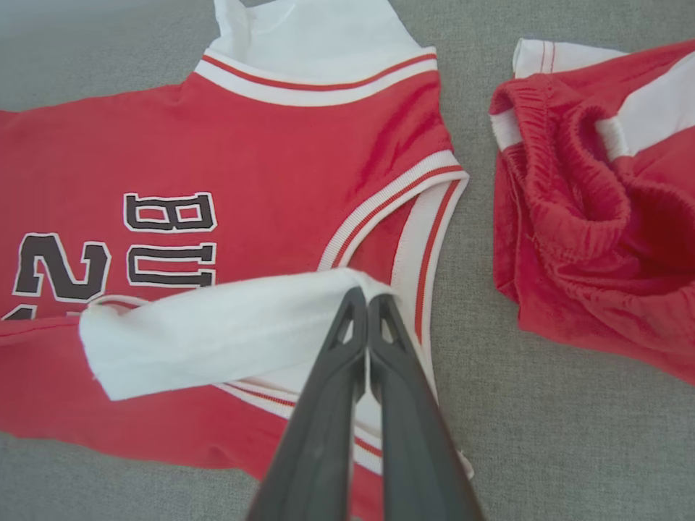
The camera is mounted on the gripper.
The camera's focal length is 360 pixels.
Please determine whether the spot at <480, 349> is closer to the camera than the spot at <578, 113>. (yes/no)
no
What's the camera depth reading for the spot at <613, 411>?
141 mm
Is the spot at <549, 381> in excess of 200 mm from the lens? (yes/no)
no
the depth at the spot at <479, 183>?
175 mm
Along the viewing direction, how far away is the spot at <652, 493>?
134 mm
